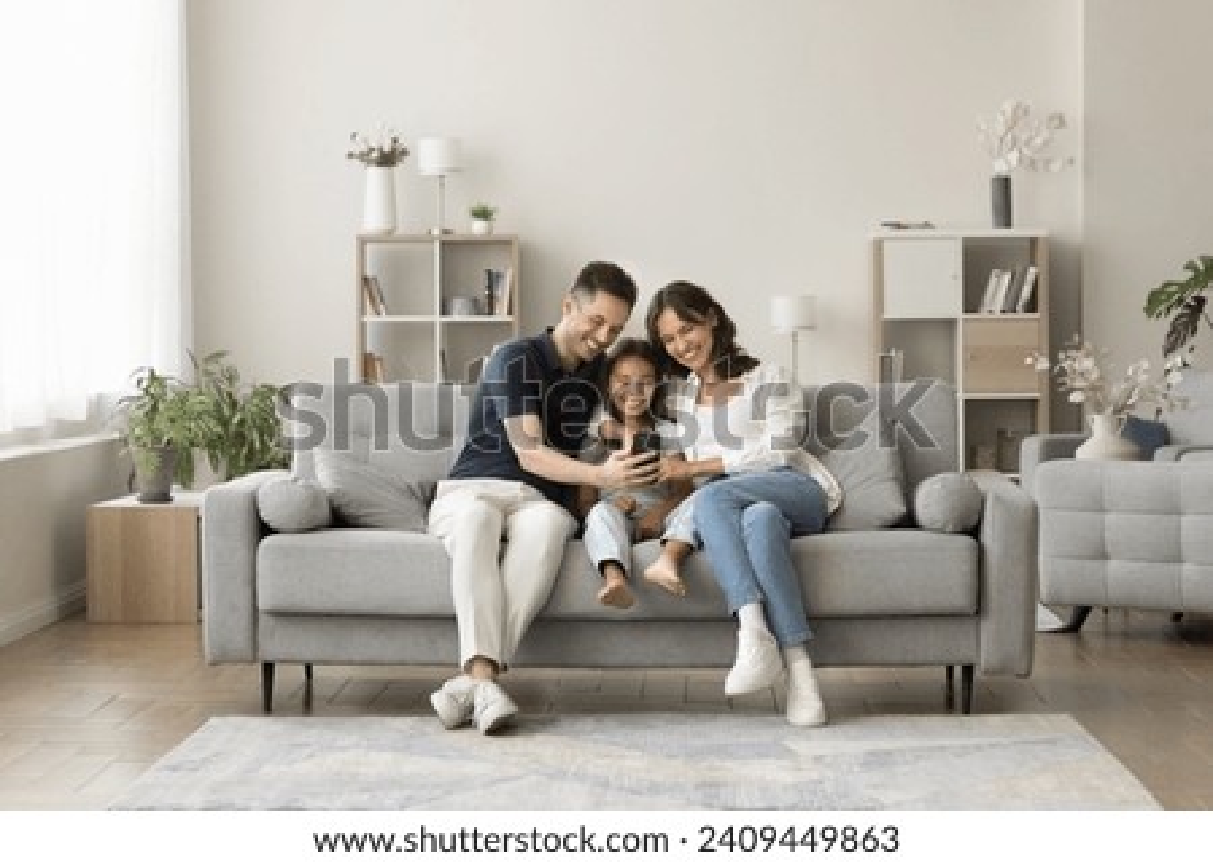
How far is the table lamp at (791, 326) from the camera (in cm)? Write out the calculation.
Opposite edges: (793, 294), (793, 380)
Actual size ≈ 36.4 cm
Size in the image = 380 − 294 = 86 px
Focal length ≈ 1910 px
Depth = focal length × actual size ÷ size in the image = 1910 × 36.4 ÷ 86 = 808.4 cm
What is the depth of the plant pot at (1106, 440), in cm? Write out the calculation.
Opposite edges: (1075, 451), (1138, 450)
Actual size ≈ 21.6 cm
Size in the image = √((1138 − 1075)² + (451 − 450)²) = 63 px
Depth = focal length × actual size ÷ size in the image = 1910 × 21.6 ÷ 63 = 654.9 cm
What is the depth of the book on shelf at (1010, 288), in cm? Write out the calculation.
Opposite edges: (1015, 268), (1004, 313)
Actual size ≈ 19.5 cm
Size in the image = √((1015 − 1004)² + (313 − 268)²) = 46 px
Depth = focal length × actual size ÷ size in the image = 1910 × 19.5 ÷ 46 = 809.7 cm
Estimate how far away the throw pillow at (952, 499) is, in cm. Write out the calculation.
Opposite edges: (912, 501), (984, 501)
Actual size ≈ 17.7 cm
Size in the image = 984 − 912 = 72 px
Depth = focal length × actual size ÷ size in the image = 1910 × 17.7 ÷ 72 = 469.5 cm
